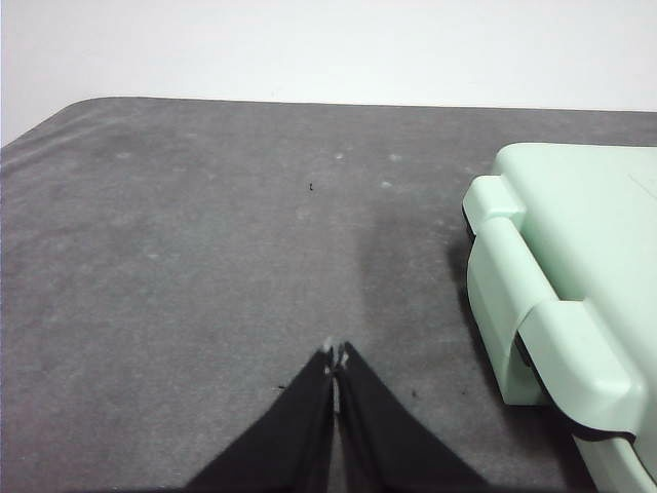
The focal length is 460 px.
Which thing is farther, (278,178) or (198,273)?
(278,178)

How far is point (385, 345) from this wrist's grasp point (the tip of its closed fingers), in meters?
0.17

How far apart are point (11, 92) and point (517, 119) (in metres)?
0.72

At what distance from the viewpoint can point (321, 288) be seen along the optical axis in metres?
0.33

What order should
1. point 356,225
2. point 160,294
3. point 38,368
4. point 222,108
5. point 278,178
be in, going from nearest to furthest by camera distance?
point 38,368 < point 160,294 < point 356,225 < point 278,178 < point 222,108

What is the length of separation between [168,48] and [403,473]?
693 mm

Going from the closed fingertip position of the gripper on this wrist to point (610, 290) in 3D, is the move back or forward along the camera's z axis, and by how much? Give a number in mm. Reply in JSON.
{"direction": "forward", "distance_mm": 74}

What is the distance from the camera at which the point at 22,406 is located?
0.24 meters

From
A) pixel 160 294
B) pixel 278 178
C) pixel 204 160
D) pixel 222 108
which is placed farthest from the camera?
pixel 222 108

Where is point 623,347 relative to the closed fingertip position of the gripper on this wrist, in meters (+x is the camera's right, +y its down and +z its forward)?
(0.107, 0.008, 0.053)

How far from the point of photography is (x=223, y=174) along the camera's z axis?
1.575ft

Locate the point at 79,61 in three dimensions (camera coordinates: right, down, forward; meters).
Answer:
(-0.355, -0.257, 0.648)

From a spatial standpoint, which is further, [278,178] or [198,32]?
[198,32]

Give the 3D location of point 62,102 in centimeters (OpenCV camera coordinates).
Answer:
(-39.6, -21.0, 67.7)

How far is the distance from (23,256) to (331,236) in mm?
234

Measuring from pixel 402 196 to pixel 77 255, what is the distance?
0.926 ft

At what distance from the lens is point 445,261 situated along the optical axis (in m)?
0.36

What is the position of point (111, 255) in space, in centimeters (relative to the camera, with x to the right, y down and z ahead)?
(-17.1, 0.6, 35.6)

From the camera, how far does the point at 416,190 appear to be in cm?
46.0

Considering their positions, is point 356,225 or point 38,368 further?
point 356,225

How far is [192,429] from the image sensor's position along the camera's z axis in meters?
0.23

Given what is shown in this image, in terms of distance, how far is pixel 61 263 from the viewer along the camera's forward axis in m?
0.35

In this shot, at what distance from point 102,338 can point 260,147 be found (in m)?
0.31

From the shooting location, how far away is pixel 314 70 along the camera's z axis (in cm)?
66.4

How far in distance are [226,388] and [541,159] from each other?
0.793 ft

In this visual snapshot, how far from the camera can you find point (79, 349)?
0.907 feet

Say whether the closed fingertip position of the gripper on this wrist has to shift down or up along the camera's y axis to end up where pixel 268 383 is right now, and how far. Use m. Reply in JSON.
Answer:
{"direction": "down", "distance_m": 0.046}
